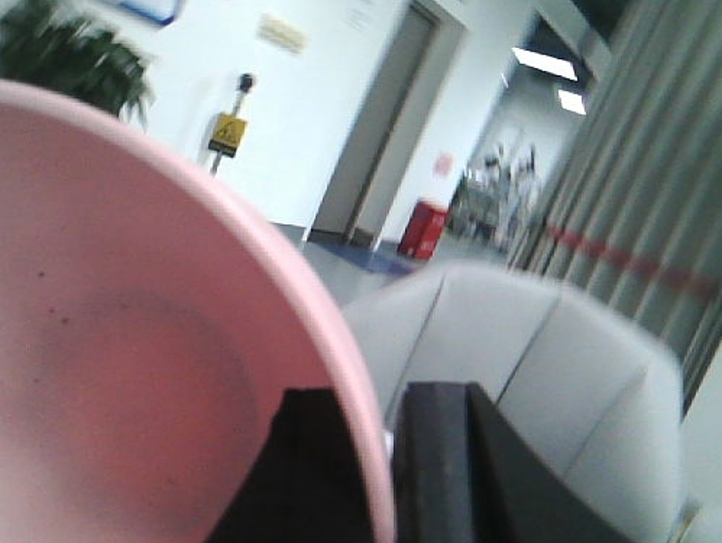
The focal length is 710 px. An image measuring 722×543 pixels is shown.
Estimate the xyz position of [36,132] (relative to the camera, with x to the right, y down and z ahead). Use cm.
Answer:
(-5.3, -2.3, 11.6)

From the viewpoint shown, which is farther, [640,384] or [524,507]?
[640,384]

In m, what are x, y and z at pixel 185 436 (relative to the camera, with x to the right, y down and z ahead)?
(-0.036, 0.034, 0.150)

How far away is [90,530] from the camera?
149 mm

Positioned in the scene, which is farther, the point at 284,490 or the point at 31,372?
the point at 31,372

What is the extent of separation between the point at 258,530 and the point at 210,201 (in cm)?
4.4

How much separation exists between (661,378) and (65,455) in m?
0.867

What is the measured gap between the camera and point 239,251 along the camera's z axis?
0.411ft

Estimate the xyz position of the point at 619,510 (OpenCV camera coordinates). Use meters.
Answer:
(0.288, 0.265, 0.806)

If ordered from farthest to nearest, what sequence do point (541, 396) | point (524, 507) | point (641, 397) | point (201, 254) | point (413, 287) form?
point (413, 287), point (541, 396), point (641, 397), point (201, 254), point (524, 507)

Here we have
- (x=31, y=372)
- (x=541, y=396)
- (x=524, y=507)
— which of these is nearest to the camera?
(x=524, y=507)

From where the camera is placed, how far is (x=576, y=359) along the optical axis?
0.942 metres

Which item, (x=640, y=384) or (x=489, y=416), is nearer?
(x=489, y=416)

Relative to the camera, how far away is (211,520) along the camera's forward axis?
0.149 metres

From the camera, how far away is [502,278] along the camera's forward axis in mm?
1034

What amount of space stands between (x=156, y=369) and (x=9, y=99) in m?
0.063

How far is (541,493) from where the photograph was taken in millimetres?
82

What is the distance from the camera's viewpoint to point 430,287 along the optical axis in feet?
3.388

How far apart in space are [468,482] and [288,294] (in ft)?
0.119

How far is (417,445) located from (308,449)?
0.048 feet

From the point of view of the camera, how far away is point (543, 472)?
8.7cm

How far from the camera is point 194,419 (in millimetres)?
149
